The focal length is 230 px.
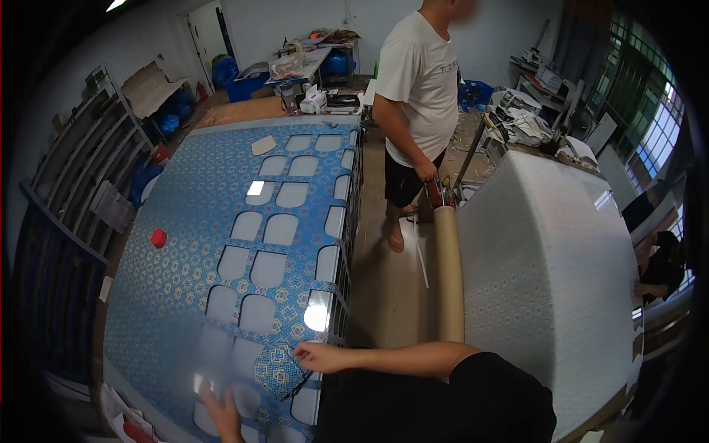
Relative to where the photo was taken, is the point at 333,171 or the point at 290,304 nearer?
the point at 290,304

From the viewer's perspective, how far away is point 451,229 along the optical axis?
1.441 m

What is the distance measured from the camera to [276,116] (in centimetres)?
118.0

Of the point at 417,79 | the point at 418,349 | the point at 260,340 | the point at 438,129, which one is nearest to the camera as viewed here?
the point at 418,349

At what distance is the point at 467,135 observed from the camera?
7.399 ft

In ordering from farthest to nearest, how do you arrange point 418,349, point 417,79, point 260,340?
point 417,79 > point 260,340 > point 418,349

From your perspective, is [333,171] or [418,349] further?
[333,171]

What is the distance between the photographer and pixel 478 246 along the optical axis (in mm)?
1182

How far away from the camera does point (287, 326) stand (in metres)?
0.603

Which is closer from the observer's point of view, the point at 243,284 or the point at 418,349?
the point at 418,349

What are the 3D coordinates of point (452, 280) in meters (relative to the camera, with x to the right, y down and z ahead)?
(0.612, 0.387, 1.289)

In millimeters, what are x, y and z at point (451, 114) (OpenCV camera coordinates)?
(403, -435, 816)

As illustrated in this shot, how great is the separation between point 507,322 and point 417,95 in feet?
3.552

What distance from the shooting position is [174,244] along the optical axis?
76.0 cm

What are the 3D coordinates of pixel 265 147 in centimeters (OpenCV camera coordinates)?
(-42.9, -34.4, 99.9)

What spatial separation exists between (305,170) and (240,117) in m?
0.716

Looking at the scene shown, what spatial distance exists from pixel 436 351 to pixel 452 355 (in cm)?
3.6

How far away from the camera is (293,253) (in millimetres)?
724

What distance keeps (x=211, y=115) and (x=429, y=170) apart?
5.106 feet

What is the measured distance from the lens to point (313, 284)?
0.669 meters

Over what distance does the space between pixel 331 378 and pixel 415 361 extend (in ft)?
1.030

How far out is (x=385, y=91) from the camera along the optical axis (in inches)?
26.26

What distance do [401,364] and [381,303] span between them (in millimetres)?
1183
